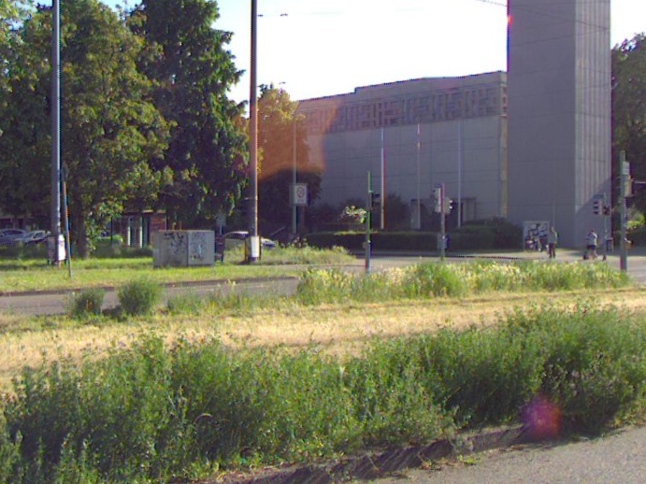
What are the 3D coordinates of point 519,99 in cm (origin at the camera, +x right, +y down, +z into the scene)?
(1343, -984, 6993)

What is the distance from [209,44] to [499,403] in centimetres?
5030

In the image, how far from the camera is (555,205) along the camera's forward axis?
68263 mm

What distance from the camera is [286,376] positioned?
18.7ft

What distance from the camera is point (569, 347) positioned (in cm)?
785

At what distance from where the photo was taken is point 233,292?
51.9 feet

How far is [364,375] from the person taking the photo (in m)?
7.06

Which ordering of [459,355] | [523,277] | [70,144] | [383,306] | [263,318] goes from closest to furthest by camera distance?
[459,355] → [263,318] → [383,306] → [523,277] → [70,144]

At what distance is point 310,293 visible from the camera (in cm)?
1675

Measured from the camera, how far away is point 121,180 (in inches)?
1418

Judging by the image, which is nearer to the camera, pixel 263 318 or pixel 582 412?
pixel 582 412

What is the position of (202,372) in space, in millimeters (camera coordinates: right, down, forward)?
(-756, 780, 5720)

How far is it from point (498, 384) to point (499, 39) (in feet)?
217

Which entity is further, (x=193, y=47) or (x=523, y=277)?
(x=193, y=47)

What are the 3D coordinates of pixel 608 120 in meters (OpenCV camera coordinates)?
(22.31, -9.56, 81.24)

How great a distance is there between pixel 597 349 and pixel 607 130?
76786mm

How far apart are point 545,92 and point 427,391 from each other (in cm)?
6428

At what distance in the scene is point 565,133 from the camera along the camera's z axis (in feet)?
222

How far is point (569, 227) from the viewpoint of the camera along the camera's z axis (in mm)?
67872

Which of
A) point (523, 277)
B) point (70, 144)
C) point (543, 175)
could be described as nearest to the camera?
point (523, 277)

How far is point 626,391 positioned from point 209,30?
48.3 m

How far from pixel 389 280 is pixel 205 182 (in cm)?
3647

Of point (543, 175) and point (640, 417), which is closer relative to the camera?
point (640, 417)
